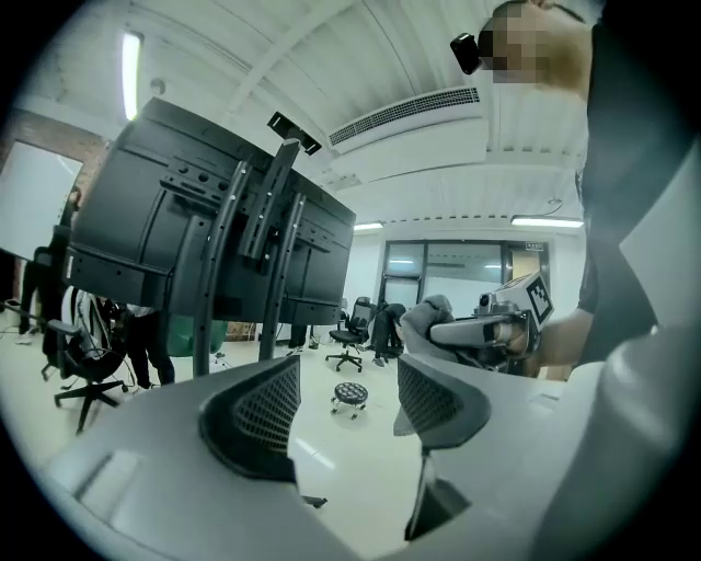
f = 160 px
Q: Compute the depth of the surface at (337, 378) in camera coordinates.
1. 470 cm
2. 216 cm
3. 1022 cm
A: 2
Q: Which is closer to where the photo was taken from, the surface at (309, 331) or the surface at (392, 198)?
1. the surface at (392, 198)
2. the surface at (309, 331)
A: 1
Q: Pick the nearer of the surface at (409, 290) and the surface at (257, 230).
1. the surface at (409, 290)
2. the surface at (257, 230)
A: 2
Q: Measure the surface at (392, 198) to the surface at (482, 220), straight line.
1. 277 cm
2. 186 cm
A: 2
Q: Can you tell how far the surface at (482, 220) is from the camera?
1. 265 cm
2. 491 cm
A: 1
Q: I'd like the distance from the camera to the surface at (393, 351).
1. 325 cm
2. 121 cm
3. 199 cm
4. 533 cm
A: 1
